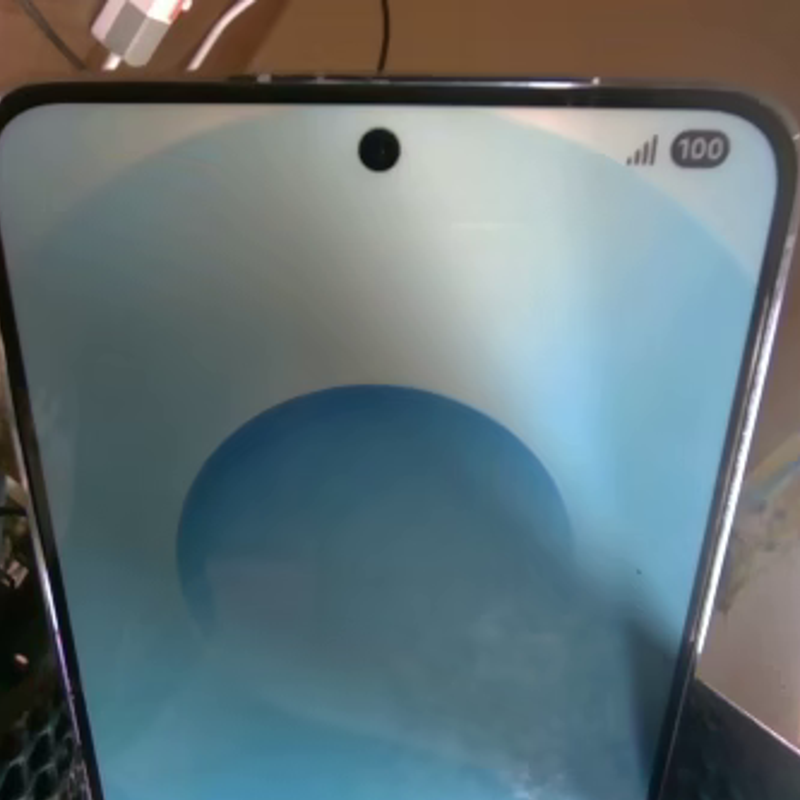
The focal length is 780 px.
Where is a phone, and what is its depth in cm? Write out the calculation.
Position in the image: (383, 299)
Edges: (25, 472), (738, 472)
Apparent size = 738 − 25 = 713 px
Physical size ≈ 7.0 cm
Distance = focal length × physical size / apparent size = 780 × 7.0 / 713 = 7.7 cm
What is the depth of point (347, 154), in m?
0.065
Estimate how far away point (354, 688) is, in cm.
8.7
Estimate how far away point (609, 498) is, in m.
0.077
